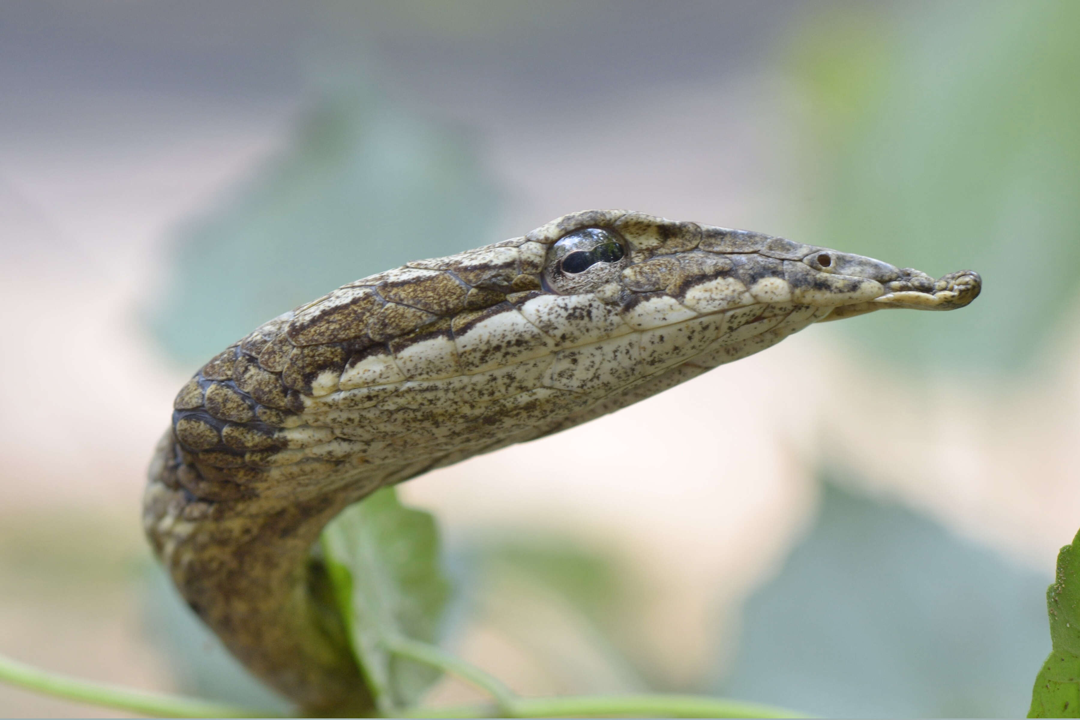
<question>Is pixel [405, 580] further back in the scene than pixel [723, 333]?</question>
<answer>Yes</answer>
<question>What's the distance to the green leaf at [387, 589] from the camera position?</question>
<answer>84 millimetres</answer>
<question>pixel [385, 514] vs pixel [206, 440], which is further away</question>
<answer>Pixel [385, 514]</answer>
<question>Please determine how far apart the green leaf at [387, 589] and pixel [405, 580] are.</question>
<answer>2 millimetres</answer>
